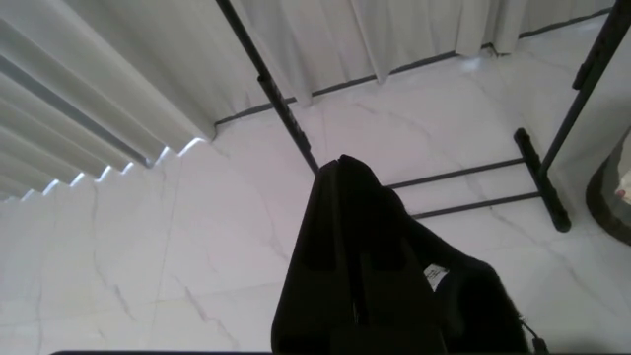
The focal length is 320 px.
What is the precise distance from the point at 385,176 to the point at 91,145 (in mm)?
1510

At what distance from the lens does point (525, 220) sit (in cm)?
108.5

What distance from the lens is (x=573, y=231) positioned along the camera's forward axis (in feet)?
3.362

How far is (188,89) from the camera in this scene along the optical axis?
1579mm

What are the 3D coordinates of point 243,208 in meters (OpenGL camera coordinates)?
(-0.319, -0.132, -1.462)

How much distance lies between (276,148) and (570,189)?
46.50 inches

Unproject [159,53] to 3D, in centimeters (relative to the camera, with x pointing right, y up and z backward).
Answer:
(-67.8, 55.5, -140.4)

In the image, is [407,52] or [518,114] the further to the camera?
[407,52]

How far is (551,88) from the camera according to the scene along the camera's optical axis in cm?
129.9

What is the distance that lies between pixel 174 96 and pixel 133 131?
1.054ft

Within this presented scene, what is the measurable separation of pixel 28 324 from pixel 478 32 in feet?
8.014

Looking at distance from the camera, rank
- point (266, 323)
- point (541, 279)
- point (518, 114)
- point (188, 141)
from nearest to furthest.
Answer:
1. point (541, 279)
2. point (266, 323)
3. point (518, 114)
4. point (188, 141)

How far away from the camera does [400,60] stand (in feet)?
5.040

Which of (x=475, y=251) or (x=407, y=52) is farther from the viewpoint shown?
(x=407, y=52)

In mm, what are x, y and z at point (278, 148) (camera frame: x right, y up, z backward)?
(-170, 153, -1575)

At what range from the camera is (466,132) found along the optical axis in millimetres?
1316

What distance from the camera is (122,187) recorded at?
1.764 meters

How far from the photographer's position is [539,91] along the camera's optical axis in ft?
4.297

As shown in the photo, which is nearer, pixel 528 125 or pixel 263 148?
pixel 528 125

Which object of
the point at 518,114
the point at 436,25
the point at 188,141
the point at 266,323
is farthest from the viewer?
the point at 188,141

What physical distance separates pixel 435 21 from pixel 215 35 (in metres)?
0.961

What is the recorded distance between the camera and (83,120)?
4.973ft

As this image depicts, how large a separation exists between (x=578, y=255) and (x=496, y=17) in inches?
39.17
